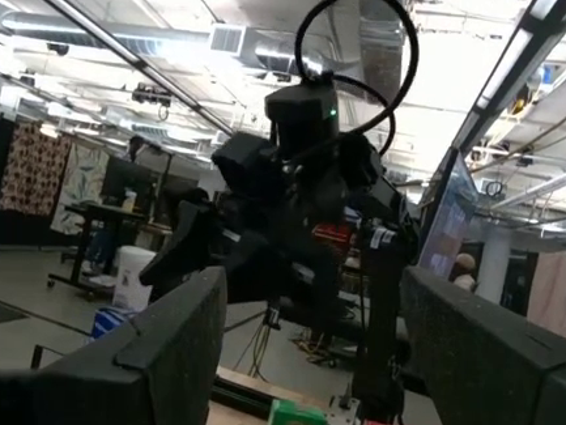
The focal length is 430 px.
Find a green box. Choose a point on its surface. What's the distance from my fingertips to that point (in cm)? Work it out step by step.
Where the fingertips would meet: at (316, 284), depth ≈ 11.0 cm
Green box: at (297, 421), depth ≈ 55.6 cm
Ahead = object depth - fingertip depth = 55.6 - 11.0 = 44.6 cm
Right of the fingertips ≈ 1.7 cm
Down from the fingertips ≈ 25.9 cm
Straight-line distance = √(ahead² + right² + down²) = √(44.6² + 1.7² + 25.9²) = 51.6 cm
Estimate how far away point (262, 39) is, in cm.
378.1
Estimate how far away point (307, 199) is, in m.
0.380
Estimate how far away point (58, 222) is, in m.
5.609
